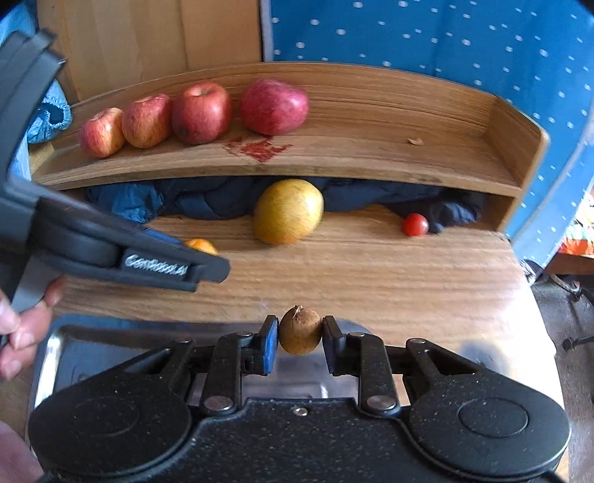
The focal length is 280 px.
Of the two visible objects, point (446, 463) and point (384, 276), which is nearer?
point (446, 463)

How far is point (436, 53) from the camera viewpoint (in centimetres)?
22.6

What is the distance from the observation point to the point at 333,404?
0.189ft

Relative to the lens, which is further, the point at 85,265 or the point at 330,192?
the point at 330,192

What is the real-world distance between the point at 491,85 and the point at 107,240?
397 mm

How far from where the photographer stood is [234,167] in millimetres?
236

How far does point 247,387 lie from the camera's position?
6.89 inches

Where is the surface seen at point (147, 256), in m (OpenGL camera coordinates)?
(-0.059, 0.000, -0.096)

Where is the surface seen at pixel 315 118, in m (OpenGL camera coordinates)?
(0.017, 0.156, -0.288)

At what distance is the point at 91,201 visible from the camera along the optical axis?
0.282 metres

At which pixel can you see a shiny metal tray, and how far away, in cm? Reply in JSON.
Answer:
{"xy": [74, 342], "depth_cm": 18.2}

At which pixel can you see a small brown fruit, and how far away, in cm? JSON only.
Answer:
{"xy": [299, 327], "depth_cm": 12.9}

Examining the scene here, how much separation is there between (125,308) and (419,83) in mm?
380

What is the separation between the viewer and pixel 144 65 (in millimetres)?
250

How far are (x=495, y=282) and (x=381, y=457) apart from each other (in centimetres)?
25.9

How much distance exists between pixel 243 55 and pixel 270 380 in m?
0.323

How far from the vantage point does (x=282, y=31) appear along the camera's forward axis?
8.84 inches

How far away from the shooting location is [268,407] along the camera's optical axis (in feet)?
0.183

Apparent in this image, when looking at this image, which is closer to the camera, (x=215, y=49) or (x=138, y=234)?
(x=138, y=234)
